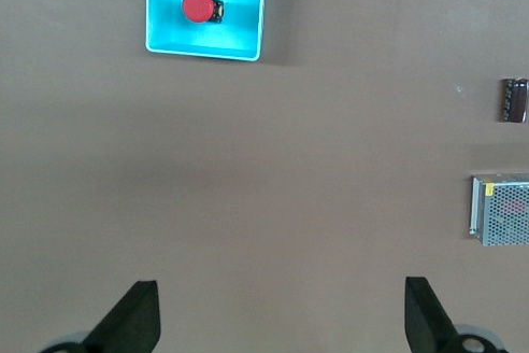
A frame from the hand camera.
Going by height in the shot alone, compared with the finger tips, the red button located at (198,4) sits higher.
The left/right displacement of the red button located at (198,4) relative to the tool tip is 126 mm left.
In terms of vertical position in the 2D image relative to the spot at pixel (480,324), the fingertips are further up.
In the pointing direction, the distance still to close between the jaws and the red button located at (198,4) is 353 mm.
